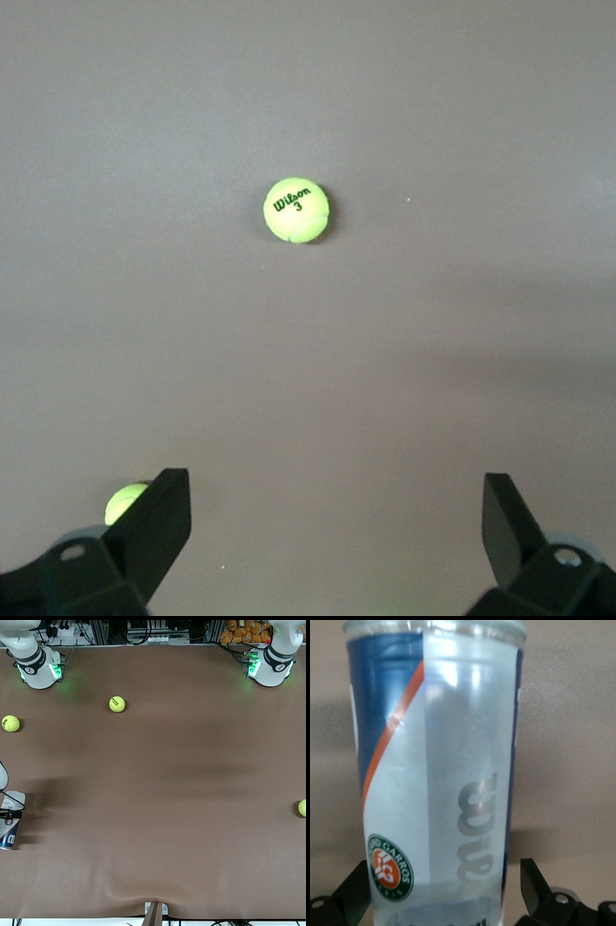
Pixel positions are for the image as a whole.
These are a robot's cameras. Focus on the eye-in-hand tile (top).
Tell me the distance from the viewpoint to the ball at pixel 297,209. 20 inches
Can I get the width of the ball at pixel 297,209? 3 inches
